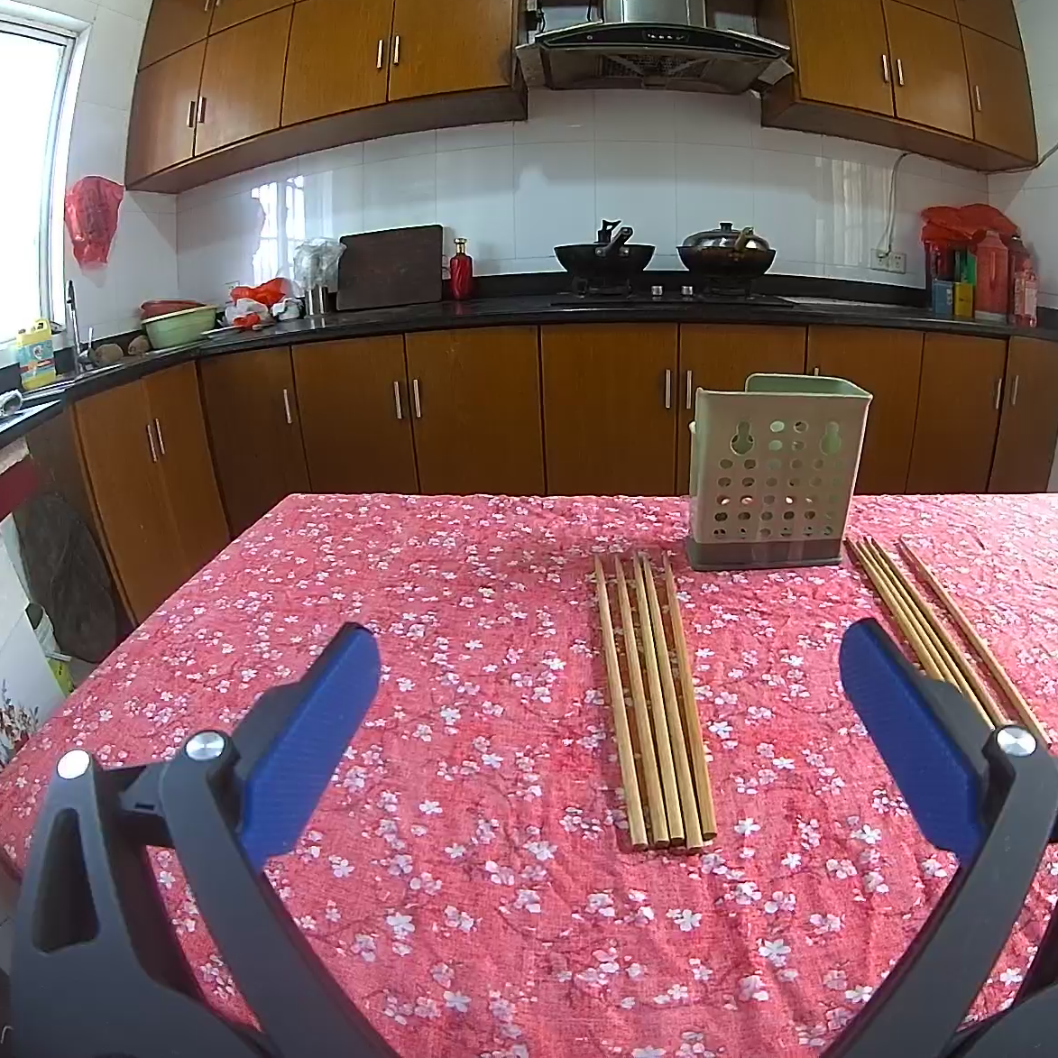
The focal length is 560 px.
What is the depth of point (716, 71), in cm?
150.1
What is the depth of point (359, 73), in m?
1.300
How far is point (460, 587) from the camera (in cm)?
40.1
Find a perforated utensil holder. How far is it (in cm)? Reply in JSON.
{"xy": [774, 473], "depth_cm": 39.8}
